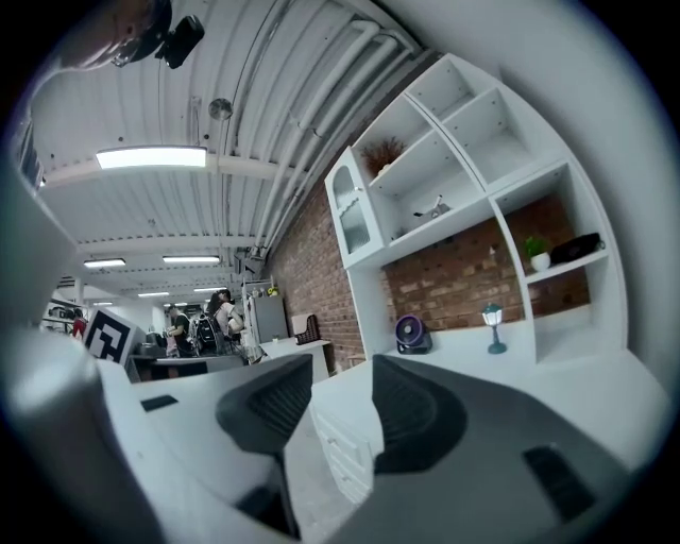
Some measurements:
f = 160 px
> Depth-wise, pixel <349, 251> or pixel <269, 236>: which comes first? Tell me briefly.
Going with pixel <349, 251>.
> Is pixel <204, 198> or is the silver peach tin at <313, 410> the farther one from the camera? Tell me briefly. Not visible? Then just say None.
None
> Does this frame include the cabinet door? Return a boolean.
True
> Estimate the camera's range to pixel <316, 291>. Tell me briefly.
It's 1.8 m away.
